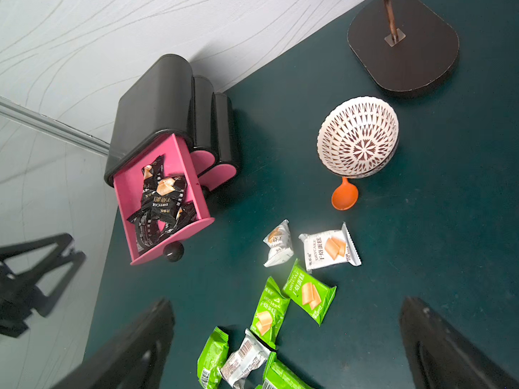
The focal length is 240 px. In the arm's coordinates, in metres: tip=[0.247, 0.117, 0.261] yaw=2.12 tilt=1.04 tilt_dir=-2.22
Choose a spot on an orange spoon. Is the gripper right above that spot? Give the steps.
Orange spoon: at (344, 195)
Going straight down, the gripper lands at: (394, 314)
Error right in the picture: about -0.040 m
Error up in the picture: about 0.150 m
Picture right, in the arm's axes = (cos(yaw), sin(yaw)) = (cos(2.12), sin(2.12)) = (-0.522, 0.853)
Picture up, in the arm's axes = (-sin(yaw), cos(yaw)) = (-0.853, -0.522)
Move = error right * picture right + error up * picture up = -0.040 * (-0.522, 0.853) + 0.150 * (-0.853, -0.522) = (-0.107, -0.112) m
Goal = tip + move = (0.247, 0.117) + (-0.107, -0.112) = (0.140, 0.005) m
Distance to move = sqrt((-0.107)^2 + (-0.112)^2) = 0.155 m
Lined up (within 0.02 m)? 0.155 >= 0.02, so no
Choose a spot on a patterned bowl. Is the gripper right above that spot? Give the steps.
Patterned bowl: at (359, 136)
Going straight down, the gripper lands at: (394, 314)
Error right in the picture: about -0.002 m
Error up in the picture: about 0.229 m
Picture right, in the arm's axes = (cos(yaw), sin(yaw)) = (cos(2.12), sin(2.12)) = (-0.522, 0.853)
Picture up, in the arm's axes = (-sin(yaw), cos(yaw)) = (-0.853, -0.522)
Move = error right * picture right + error up * picture up = -0.002 * (-0.522, 0.853) + 0.229 * (-0.853, -0.522) = (-0.194, -0.121) m
Goal = tip + move = (0.247, 0.117) + (-0.194, -0.121) = (0.053, -0.004) m
Distance to move = sqrt((-0.194)^2 + (-0.121)^2) = 0.229 m
Lined up (within 0.02 m)? 0.229 >= 0.02, so no
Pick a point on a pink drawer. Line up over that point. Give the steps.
Pink drawer: at (187, 166)
Going straight down, the gripper lands at: (394, 314)
Error right in the picture: about -0.261 m
Error up in the picture: about 0.203 m
Picture right, in the arm's axes = (cos(yaw), sin(yaw)) = (cos(2.12), sin(2.12)) = (-0.522, 0.853)
Picture up, in the arm's axes = (-sin(yaw), cos(yaw)) = (-0.853, -0.522)
Move = error right * picture right + error up * picture up = -0.261 * (-0.522, 0.853) + 0.203 * (-0.853, -0.522) = (-0.037, -0.329) m
Goal = tip + move = (0.247, 0.117) + (-0.037, -0.329) = (0.210, -0.212) m
Distance to move = sqrt((-0.037)^2 + (-0.329)^2) = 0.331 m
Lined up before moving (within 0.02 m)? 0.331 >= 0.02, so no
